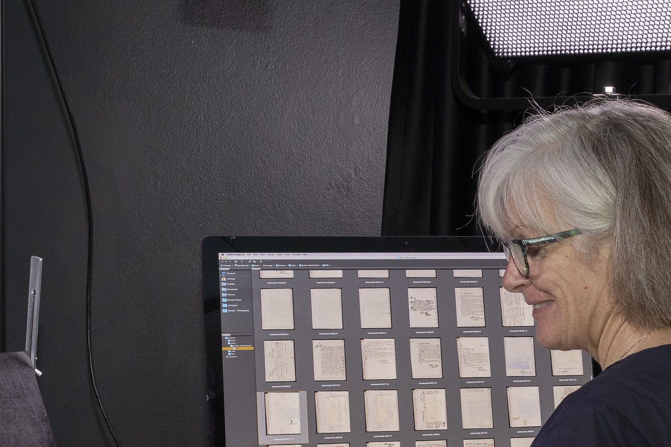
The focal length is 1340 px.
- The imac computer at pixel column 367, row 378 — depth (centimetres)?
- 209.9 cm
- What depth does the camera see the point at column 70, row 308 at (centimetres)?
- 254.0 cm
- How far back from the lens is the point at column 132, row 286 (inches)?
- 101.0 in
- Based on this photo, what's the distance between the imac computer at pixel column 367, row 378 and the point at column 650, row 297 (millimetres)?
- 658 mm
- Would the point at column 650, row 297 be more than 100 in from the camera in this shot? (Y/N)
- N
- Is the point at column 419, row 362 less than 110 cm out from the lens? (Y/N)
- N
